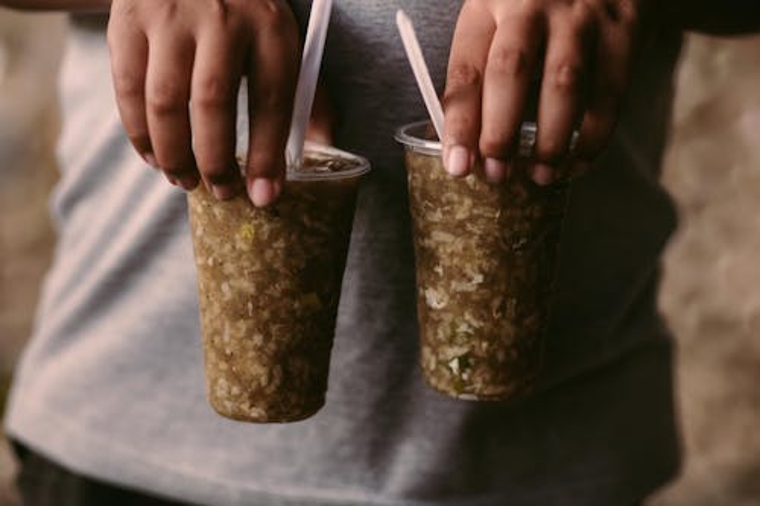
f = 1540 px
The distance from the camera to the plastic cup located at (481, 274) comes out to 27.8 inches.
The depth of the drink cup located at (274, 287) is 27.8 inches.
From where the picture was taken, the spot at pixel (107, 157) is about 34.4 inches away.
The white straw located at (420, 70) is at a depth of 26.3 inches.
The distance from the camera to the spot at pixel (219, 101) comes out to 25.3 inches.
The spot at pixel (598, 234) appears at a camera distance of 33.1 inches.
